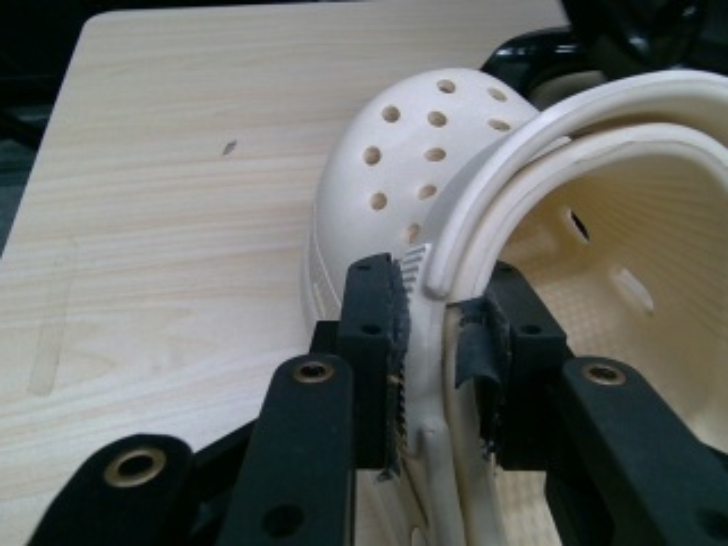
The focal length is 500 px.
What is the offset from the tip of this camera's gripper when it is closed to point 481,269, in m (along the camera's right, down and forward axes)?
(0.006, -0.008, -0.024)

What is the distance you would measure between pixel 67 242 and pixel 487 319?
0.803 ft

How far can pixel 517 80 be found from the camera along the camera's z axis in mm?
346

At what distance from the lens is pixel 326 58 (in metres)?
0.392

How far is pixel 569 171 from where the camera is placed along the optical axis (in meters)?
0.090

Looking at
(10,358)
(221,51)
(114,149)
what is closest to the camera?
(10,358)

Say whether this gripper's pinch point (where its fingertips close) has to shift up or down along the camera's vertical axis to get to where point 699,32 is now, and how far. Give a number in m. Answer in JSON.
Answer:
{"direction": "up", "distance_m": 0.090}

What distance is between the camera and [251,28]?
16.68 inches

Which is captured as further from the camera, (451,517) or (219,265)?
(219,265)

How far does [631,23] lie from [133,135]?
0.930 ft

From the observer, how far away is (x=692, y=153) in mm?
92

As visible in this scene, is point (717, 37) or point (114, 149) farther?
point (114, 149)

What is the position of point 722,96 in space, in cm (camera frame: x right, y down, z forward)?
(6.8, -3.4, 9.0)

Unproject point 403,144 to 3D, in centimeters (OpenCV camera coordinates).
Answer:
(1.3, -4.3, 16.5)

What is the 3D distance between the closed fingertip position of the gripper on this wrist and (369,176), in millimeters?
64

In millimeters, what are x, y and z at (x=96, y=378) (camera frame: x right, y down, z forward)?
(-110, 44, 208)

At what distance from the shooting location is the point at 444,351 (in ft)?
0.282

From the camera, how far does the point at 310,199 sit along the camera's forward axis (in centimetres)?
28.2

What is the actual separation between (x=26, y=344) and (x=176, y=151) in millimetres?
142

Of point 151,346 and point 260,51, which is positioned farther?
point 260,51

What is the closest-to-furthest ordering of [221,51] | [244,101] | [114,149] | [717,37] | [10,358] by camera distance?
[717,37] < [10,358] < [114,149] < [244,101] < [221,51]

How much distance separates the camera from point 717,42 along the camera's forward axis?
0.552 ft

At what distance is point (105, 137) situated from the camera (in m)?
0.317

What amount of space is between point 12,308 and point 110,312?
1.74 inches

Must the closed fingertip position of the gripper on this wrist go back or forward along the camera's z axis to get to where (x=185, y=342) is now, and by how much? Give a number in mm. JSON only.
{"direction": "forward", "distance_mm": 107}

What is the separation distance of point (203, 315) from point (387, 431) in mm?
167

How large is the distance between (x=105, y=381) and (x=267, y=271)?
0.083 m
